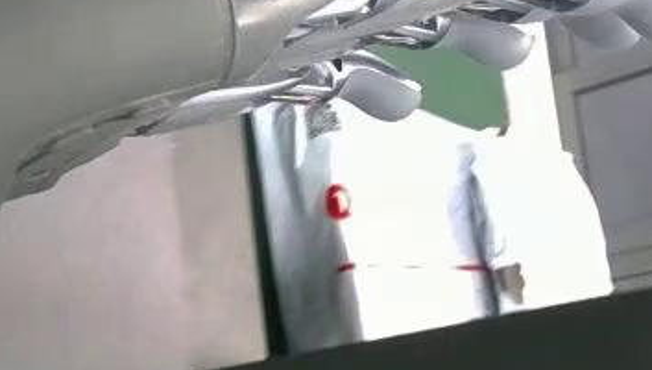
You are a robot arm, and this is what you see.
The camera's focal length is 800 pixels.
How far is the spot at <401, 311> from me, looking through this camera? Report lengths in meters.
0.403
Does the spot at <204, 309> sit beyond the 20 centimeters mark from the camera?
yes
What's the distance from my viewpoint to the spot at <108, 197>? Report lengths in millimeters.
317
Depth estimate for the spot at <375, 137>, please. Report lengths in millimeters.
435
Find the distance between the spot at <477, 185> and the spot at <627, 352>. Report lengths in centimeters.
26.1
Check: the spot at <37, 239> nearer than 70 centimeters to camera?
yes
